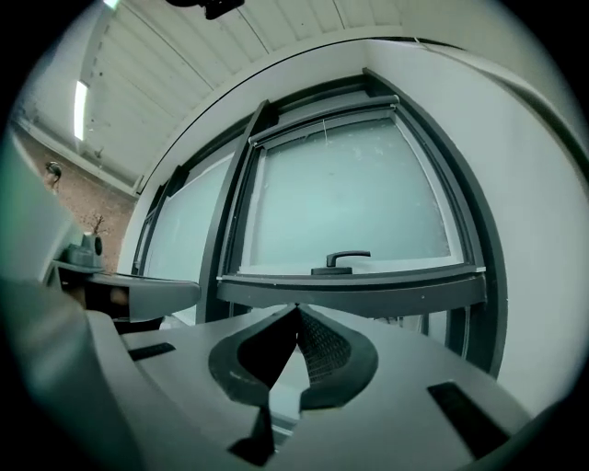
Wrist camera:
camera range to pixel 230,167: 26.0 inches
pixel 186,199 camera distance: 42.4 inches
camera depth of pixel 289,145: 28.1 inches
